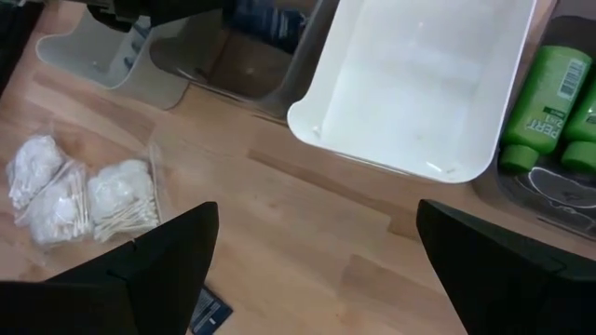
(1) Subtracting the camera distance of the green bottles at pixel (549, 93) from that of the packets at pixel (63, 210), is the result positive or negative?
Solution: Positive
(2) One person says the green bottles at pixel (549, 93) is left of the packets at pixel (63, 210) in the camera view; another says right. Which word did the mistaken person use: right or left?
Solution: Left
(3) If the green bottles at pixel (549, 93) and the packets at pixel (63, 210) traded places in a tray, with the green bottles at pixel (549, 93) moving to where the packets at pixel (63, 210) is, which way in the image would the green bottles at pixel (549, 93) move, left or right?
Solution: Left
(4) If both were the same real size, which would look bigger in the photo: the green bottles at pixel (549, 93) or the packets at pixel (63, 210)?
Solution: The green bottles
